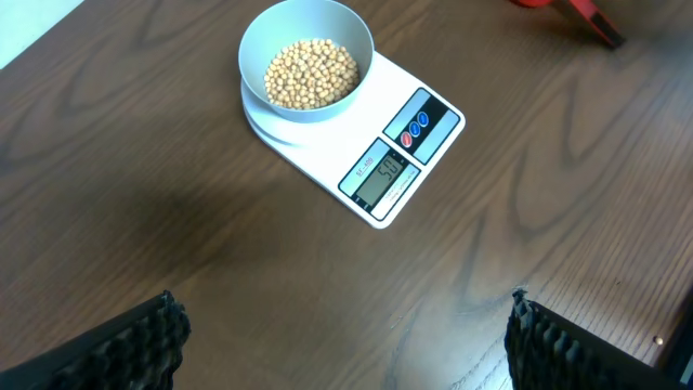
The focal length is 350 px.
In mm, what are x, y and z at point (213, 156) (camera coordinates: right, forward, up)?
(-144, 372, 41)

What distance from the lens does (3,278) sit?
340 millimetres

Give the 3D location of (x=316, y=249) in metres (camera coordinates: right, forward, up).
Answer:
(-0.032, 0.344, -0.053)

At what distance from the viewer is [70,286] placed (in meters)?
0.34

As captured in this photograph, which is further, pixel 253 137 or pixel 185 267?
pixel 253 137

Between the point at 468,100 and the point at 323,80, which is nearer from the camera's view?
the point at 323,80

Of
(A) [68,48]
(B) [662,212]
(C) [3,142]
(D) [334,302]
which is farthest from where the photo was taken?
(A) [68,48]

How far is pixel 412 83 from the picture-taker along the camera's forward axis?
36.8cm

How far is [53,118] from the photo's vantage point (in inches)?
15.24

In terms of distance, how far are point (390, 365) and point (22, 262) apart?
0.37 metres

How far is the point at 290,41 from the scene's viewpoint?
13.96 inches

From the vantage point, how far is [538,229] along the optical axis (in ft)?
1.14

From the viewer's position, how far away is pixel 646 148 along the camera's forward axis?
14.55 inches

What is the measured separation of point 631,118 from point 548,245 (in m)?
0.18

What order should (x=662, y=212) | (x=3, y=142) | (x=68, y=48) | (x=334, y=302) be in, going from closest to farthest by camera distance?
(x=334, y=302), (x=662, y=212), (x=3, y=142), (x=68, y=48)

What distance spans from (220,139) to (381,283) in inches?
8.92

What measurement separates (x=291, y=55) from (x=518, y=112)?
0.25 metres

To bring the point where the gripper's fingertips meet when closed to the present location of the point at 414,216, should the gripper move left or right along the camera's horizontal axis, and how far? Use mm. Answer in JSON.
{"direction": "right", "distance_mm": 66}

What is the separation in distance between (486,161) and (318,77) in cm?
19.2

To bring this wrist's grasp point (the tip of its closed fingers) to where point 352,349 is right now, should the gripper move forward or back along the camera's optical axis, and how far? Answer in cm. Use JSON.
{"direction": "forward", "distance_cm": 22.3}

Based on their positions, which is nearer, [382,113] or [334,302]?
[334,302]

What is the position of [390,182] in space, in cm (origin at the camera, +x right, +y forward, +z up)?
(4.0, 34.4, 1.3)

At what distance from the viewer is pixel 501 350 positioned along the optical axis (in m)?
0.32

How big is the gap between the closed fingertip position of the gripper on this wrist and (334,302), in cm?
24.4

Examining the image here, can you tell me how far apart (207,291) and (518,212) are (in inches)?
12.37

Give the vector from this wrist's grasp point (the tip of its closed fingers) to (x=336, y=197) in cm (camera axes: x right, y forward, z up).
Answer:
(-1.2, 24.6, 3.2)

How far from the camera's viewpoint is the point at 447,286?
333 millimetres
